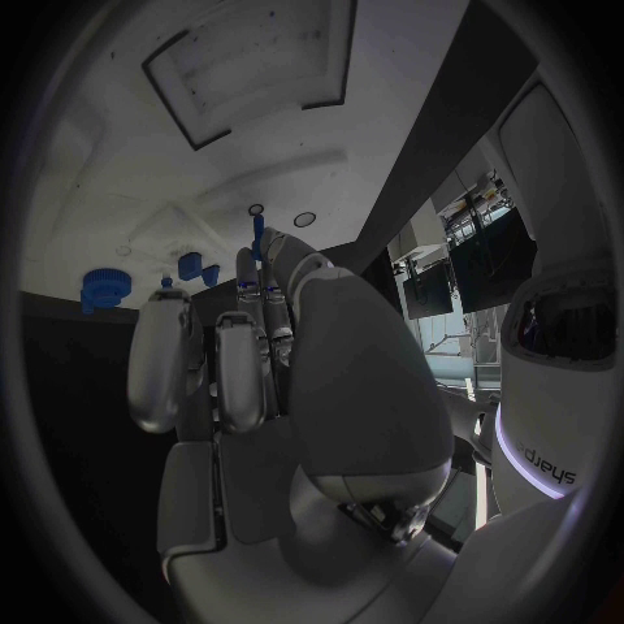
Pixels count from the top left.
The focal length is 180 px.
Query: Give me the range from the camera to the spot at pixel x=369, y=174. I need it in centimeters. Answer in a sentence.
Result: The range from the camera to the spot at pixel x=369, y=174 is 12.8cm.
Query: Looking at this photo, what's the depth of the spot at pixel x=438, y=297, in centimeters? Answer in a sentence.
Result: The range from the camera to the spot at pixel x=438, y=297 is 129.9cm.
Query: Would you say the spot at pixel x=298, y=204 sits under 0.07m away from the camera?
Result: no
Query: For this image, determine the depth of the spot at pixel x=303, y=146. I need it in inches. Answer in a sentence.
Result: The distance from the camera to the spot at pixel x=303, y=146 is 3.5in.
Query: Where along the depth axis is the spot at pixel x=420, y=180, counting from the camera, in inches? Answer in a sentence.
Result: In camera coordinates, the spot at pixel x=420, y=180 has a depth of 5.7in.
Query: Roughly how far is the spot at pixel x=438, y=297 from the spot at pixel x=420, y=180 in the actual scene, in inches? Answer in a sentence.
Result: The distance from the spot at pixel x=438, y=297 to the spot at pixel x=420, y=180 is 61.2in.
